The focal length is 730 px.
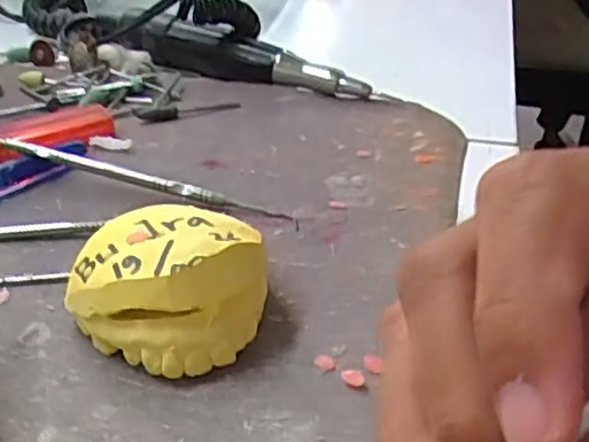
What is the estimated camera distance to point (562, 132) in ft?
5.248

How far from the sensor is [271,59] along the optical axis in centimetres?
39.0

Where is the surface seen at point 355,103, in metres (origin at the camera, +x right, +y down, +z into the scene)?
(0.030, -0.059, 0.378)

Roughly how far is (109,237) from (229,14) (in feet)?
0.662

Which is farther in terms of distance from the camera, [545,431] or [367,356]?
[367,356]

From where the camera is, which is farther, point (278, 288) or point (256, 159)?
point (256, 159)

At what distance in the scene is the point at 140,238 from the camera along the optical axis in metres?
0.218

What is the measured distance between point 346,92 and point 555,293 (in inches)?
10.85

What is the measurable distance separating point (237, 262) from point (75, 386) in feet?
0.200

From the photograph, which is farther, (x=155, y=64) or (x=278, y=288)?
(x=155, y=64)

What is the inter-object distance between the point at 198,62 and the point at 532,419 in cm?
33.0

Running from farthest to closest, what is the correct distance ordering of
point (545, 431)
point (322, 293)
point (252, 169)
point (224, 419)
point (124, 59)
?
point (124, 59) → point (252, 169) → point (322, 293) → point (224, 419) → point (545, 431)

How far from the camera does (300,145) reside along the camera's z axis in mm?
341

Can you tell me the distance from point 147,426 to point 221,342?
0.033m

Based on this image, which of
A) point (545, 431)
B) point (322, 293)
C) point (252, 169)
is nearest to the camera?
point (545, 431)

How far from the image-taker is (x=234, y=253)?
0.706 feet

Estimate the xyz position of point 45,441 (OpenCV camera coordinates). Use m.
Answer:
(-0.068, 0.061, 0.191)

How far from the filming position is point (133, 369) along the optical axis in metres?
0.215

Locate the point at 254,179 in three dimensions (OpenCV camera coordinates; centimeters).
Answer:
(-1.8, -1.8, 31.8)

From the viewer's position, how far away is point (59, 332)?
0.747 ft

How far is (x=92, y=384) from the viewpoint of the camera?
209 millimetres

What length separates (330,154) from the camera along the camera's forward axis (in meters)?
0.333

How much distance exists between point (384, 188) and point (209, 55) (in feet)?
0.487
